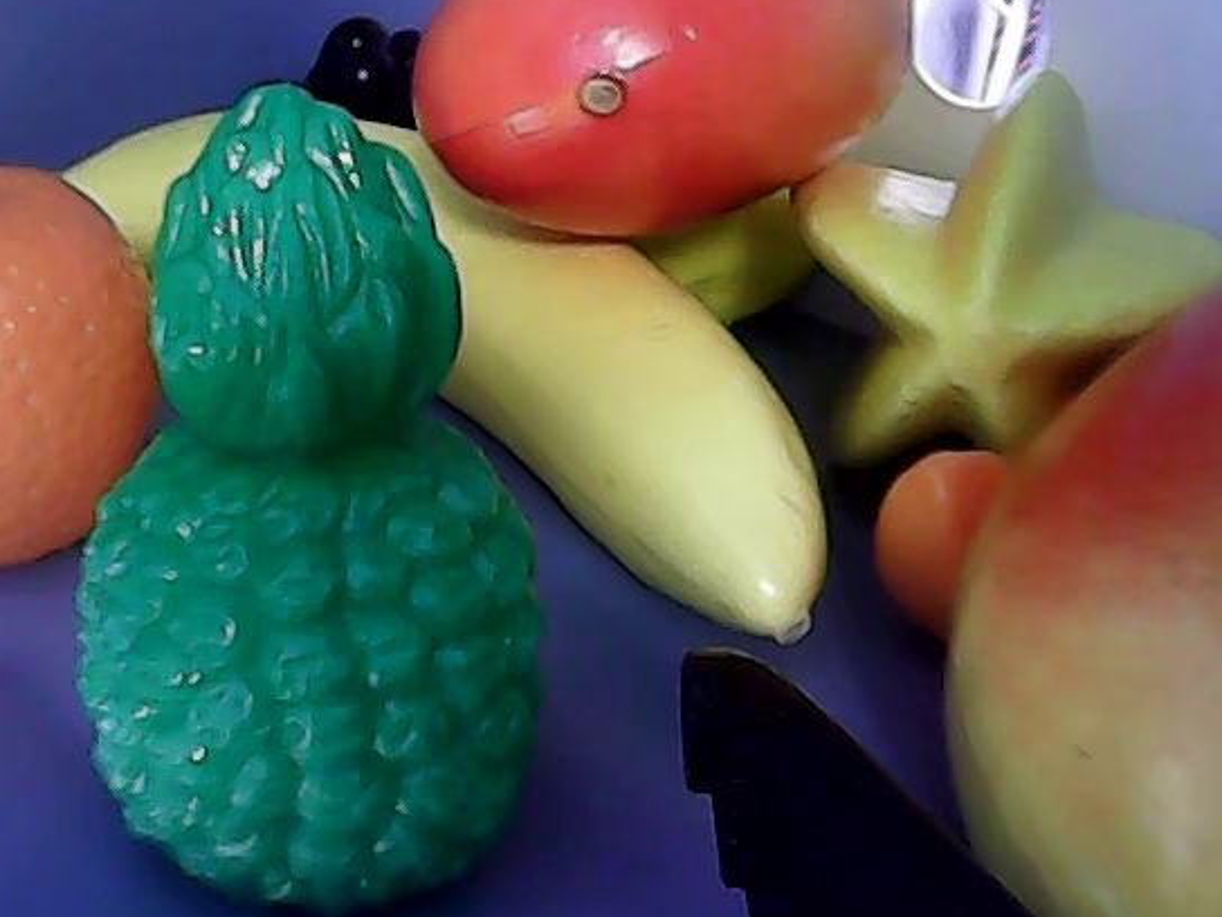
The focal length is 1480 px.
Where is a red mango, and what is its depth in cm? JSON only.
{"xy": [672, 50], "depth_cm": 20.9}
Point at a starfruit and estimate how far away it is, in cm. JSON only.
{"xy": [998, 275], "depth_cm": 20.2}
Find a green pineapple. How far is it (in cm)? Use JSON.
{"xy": [313, 623], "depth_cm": 11.9}
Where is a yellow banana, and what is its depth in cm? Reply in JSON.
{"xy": [616, 421], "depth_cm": 20.4}
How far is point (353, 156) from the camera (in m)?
0.12
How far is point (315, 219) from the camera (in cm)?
11.5
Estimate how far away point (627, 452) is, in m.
0.20
